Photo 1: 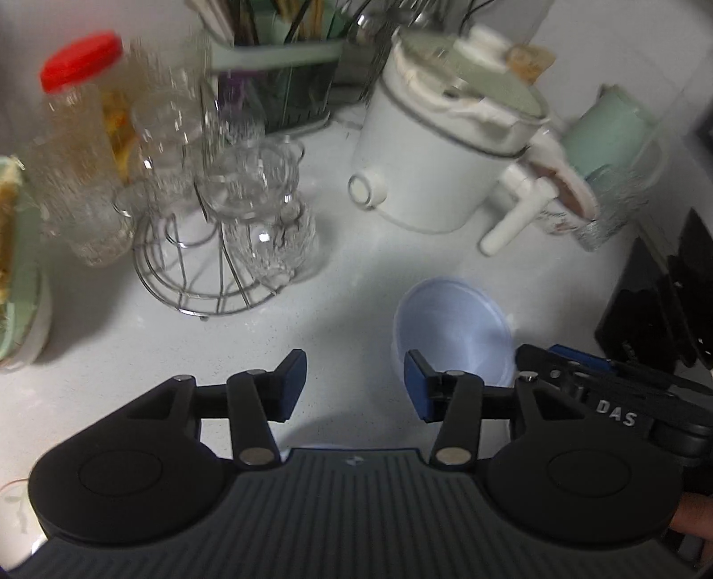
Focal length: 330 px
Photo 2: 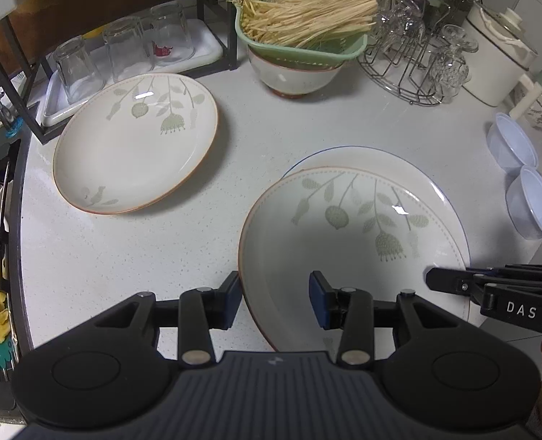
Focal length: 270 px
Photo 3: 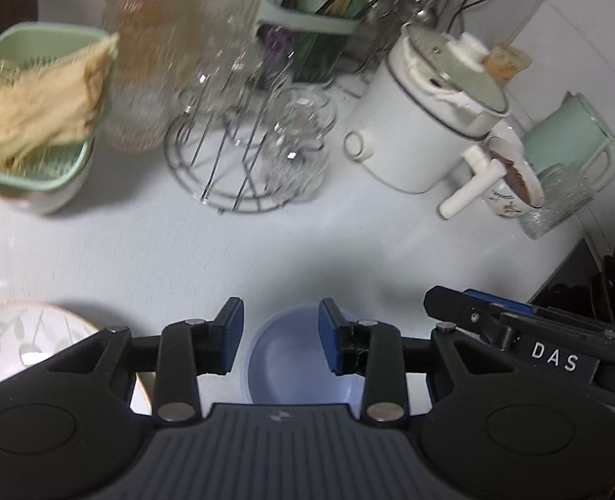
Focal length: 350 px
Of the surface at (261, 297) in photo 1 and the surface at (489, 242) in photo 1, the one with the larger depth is the surface at (489, 242) in photo 1.
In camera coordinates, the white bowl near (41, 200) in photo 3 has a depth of 9 in.
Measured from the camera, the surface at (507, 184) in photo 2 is 12 in away.
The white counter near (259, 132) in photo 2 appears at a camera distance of 11 in.
